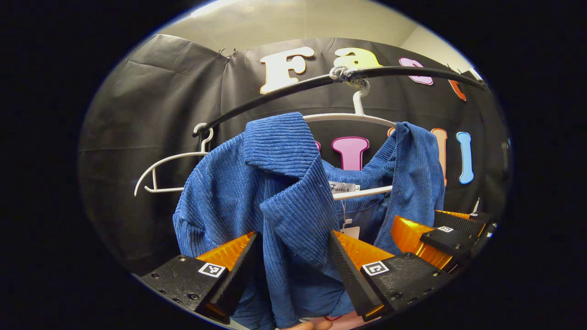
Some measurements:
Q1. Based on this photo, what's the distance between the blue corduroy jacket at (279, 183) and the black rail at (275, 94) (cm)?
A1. 16.9 centimetres

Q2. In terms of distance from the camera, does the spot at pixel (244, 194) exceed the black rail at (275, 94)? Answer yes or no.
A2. no

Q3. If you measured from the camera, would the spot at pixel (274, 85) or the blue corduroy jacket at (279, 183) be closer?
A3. the blue corduroy jacket at (279, 183)

